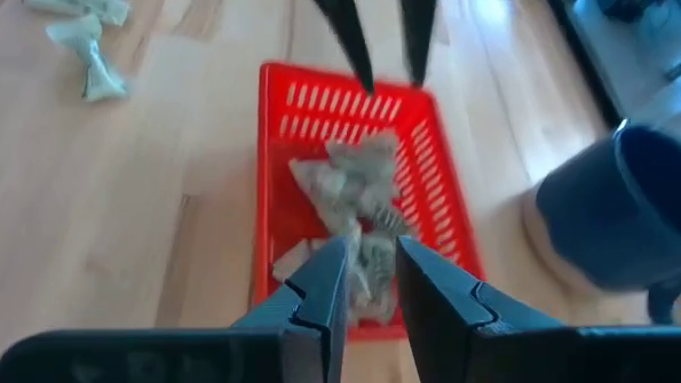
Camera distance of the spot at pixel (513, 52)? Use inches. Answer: 16.3 in
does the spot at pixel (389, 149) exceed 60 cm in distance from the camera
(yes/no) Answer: no
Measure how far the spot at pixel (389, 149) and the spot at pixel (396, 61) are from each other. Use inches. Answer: 5.1 in
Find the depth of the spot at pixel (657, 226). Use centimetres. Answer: 20.3 cm
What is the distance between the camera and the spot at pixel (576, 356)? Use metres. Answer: 0.039 m
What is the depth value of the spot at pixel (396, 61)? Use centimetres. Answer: 34.0 cm
